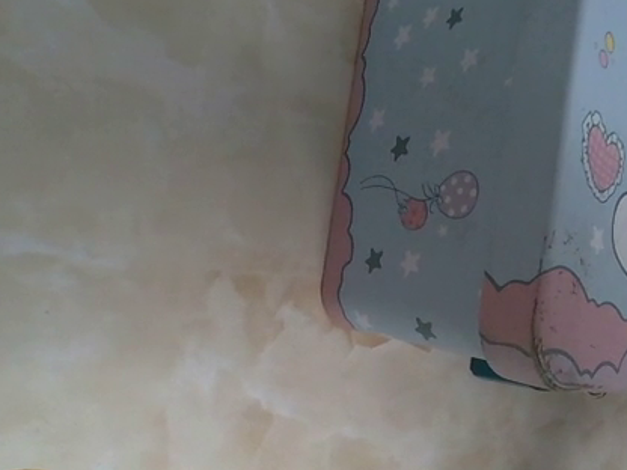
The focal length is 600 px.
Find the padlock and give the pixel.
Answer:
(487, 368)

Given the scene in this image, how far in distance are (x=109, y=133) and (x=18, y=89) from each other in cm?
2.0

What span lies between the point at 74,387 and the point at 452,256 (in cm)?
9.1

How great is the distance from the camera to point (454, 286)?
0.432 feet

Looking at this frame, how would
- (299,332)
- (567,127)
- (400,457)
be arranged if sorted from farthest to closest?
1. (400,457)
2. (299,332)
3. (567,127)

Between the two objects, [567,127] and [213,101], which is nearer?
[567,127]

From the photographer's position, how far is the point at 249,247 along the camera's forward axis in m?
0.161

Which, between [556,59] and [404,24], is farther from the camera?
[404,24]

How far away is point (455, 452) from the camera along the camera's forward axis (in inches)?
8.31

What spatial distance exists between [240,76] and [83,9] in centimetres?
3.9

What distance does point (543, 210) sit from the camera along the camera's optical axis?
0.116m

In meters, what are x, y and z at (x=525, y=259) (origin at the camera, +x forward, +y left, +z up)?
(0.117, -0.043, -0.005)

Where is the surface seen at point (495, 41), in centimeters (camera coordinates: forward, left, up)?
(13.6, -4.1, 4.4)

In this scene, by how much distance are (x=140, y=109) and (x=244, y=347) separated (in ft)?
0.215

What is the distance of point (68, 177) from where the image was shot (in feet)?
0.444

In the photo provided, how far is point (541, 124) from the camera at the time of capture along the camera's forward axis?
0.395 feet

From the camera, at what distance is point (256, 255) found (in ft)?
0.533

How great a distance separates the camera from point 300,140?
0.559ft
